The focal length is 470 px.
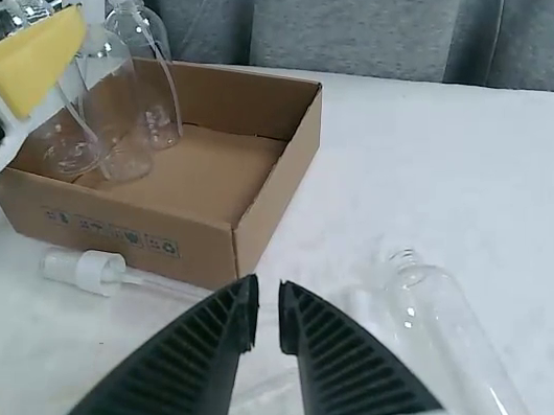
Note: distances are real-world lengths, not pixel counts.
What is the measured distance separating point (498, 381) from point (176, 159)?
24.7 centimetres

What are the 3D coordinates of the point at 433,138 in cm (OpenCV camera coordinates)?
(11.9, -5.3, 35.8)

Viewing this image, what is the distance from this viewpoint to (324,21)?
16.48 inches

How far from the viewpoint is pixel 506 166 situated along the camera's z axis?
0.330 m

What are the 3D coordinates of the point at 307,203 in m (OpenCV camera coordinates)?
(0.020, -0.003, 0.310)

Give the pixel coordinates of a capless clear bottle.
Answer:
(446, 326)

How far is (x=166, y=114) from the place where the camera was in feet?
1.150

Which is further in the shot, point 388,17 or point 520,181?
point 388,17

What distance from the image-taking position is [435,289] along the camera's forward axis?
0.834ft

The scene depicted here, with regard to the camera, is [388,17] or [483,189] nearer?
[483,189]

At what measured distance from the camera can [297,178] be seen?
30.7 centimetres

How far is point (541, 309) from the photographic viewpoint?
0.796ft

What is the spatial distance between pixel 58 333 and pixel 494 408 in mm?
214

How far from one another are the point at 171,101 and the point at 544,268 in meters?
0.265

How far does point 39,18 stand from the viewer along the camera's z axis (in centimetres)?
22.3

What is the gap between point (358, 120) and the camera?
0.380m

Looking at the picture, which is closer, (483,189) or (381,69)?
(483,189)

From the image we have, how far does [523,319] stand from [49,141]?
29.0 cm
